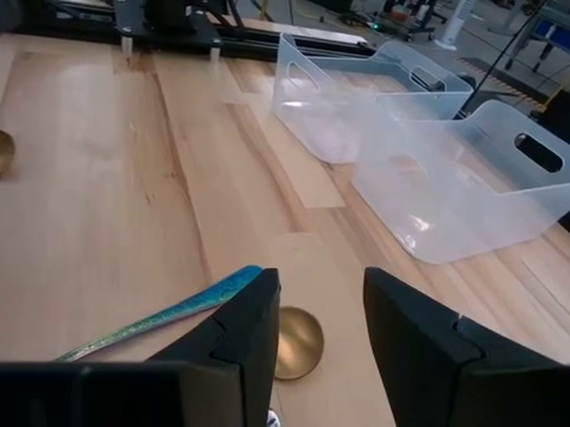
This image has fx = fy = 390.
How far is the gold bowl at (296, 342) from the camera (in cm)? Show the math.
Actual size ≈ 3.7 cm
Opposite edges: (298, 379), (303, 310)
Size in pixels = √((303 - 298)² + (379 - 310)²) = 69 px
Depth = focal length · actual size / size in pixels = 390 · 3.7 / 69 = 20.9 cm
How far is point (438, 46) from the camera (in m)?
4.074
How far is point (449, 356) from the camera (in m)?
0.063
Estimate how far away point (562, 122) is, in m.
2.030
